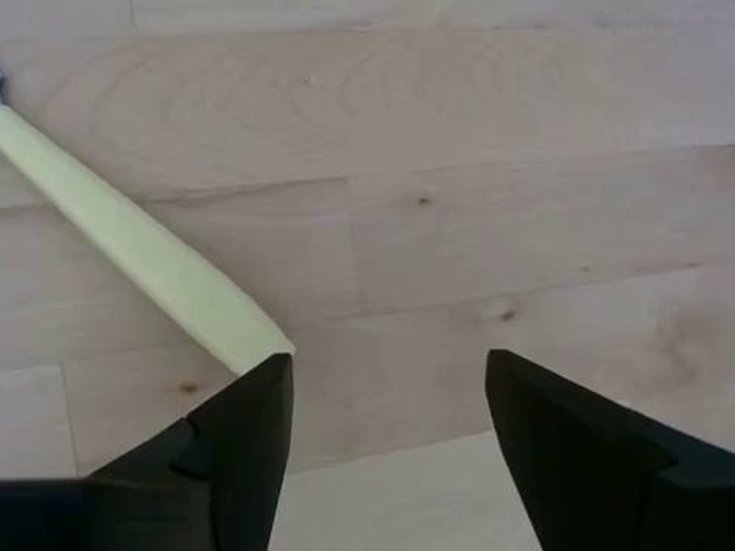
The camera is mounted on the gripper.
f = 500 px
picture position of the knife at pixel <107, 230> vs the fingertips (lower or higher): higher
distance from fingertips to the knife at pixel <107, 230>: 0.088 m
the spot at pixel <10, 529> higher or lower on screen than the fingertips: lower
